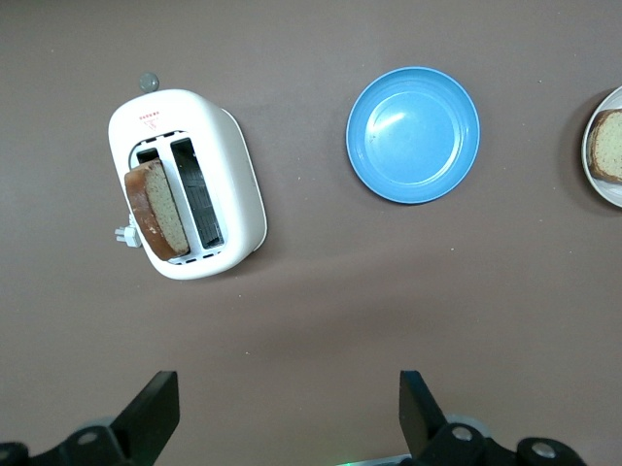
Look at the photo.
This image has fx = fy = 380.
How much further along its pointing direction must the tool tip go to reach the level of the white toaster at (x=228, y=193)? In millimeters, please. 281mm forward.
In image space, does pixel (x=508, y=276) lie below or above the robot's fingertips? In the picture, pixel (x=508, y=276) is above the robot's fingertips.
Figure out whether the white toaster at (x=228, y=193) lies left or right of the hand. Left, judging by the image.
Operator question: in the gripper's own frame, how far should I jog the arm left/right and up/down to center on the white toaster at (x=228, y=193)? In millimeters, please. It's 89mm left and 88mm up in the gripper's frame.
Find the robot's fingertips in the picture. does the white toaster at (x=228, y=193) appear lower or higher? The white toaster at (x=228, y=193) is higher in the picture.
